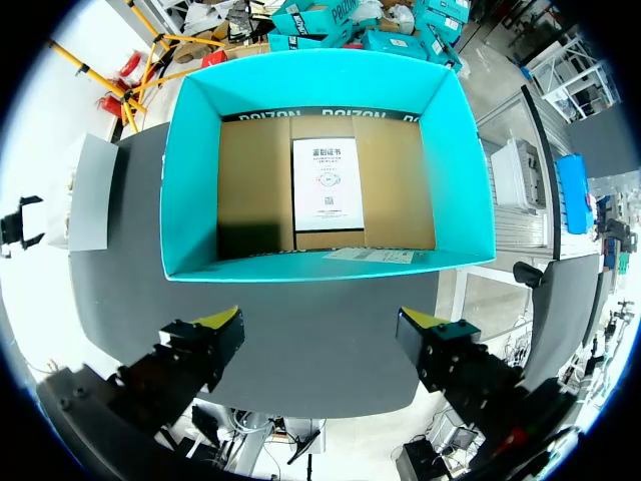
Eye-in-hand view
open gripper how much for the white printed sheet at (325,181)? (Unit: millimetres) 113 mm.
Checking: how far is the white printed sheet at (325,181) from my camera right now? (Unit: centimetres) 34.6 cm.
